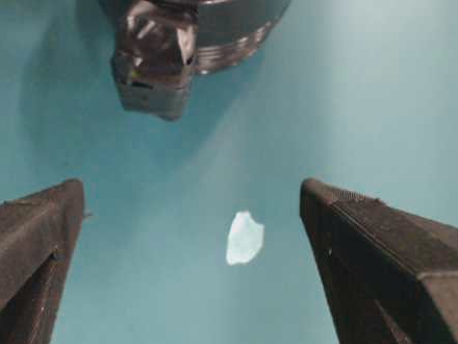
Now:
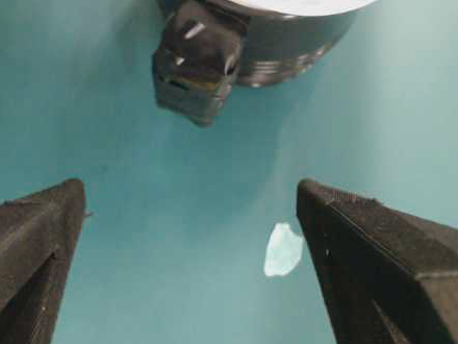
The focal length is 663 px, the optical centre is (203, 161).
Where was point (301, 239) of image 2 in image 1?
[263, 227]
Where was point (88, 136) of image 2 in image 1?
[52, 131]
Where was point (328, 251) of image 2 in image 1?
on the gripper
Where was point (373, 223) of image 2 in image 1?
on the gripper
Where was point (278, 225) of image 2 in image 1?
[238, 214]
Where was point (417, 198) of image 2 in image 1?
[376, 184]
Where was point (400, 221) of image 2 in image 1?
on the gripper
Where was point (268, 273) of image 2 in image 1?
[230, 261]
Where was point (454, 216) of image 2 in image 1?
[412, 201]
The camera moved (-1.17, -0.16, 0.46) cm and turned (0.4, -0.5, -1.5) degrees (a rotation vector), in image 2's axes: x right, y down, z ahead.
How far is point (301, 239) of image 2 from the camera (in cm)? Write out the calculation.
Same point in image 1: (263, 227)
Lens distortion: small
With the camera's turn undone = (263, 227) rotated by (-0.4, 0.5, 1.5) degrees = (267, 233)
Disparity in x = 267 - 301 = -34 px
Pixels from centre = 267 - 203 = 64 px
Depth = (focal length · move right - pixels from centre · move ahead) / disparity = (663 · (-1.17) - 64 · 0.46) / (-34) = (-775.71 - 29.44) / (-34) = -805.15 / (-34) = 23.7 cm
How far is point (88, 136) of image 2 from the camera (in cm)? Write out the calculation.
Same point in image 1: (52, 131)
Lens distortion: small
With the camera's turn undone = (52, 131) rotated by (-0.4, 0.5, 1.5) degrees = (59, 132)
Disparity in x = 59 - 88 = -29 px
Pixels from centre = 59 - 203 = -144 px
Depth = (focal length · move right - pixels from centre · move ahead) / disparity = (663 · (-1.17) - (-144) · 0.46) / (-29) = (-775.71 - (-66.24)) / (-29) = -709.47 / (-29) = 24.5 cm
